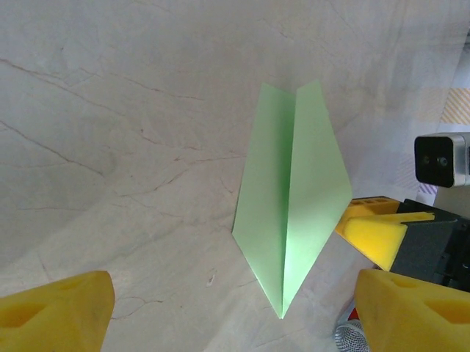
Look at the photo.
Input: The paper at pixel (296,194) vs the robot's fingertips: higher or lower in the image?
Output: higher
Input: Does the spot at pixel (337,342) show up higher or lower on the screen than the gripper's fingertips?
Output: lower
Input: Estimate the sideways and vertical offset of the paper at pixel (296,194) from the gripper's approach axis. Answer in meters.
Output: 0.048 right, then 0.033 down
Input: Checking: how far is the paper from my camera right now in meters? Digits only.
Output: 0.214
